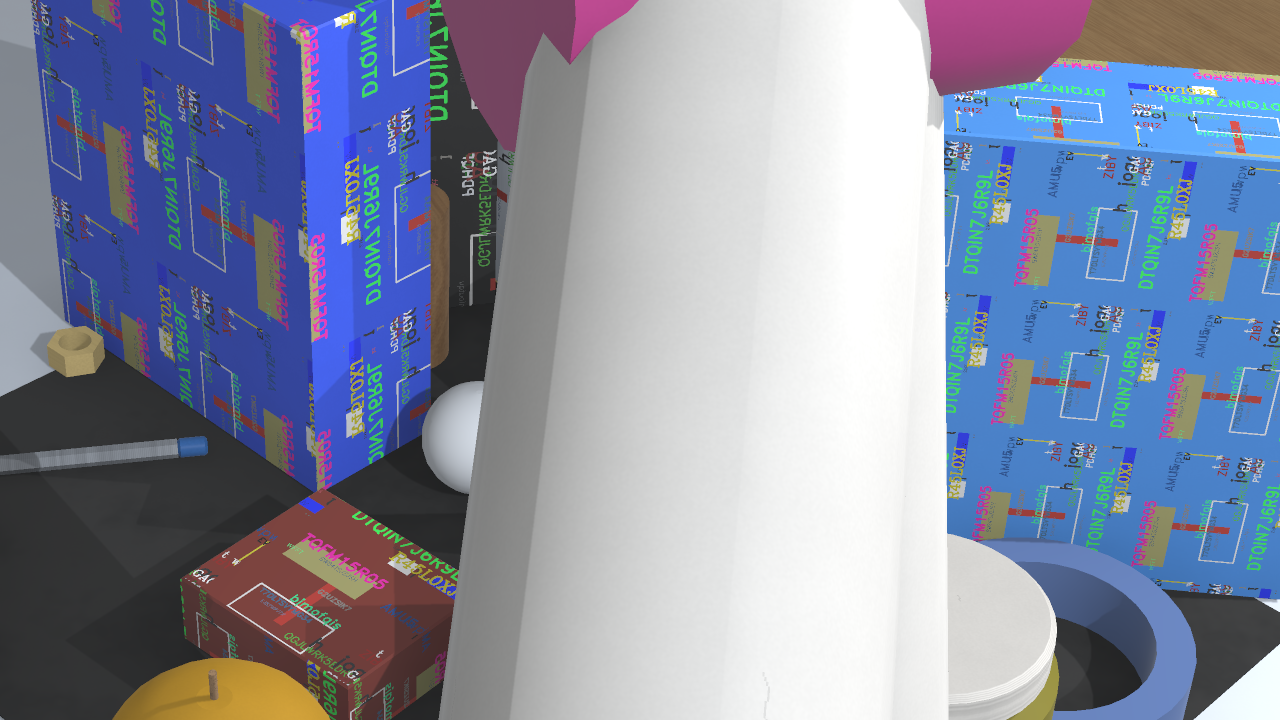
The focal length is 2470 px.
What's the depth of the nut at (75, 351) in this frame in centimetres? 98.0
How long would a straight line from the nut at (75, 351) to the spot at pixel (1262, 69) be in centimetres? 192.5
Give me the depth of the spot at pixel (457, 222). In centimetres, please. 100.9
what's the real distance the spot at pixel (101, 274) to the box at (328, 608)
In centimetres, please. 21.1
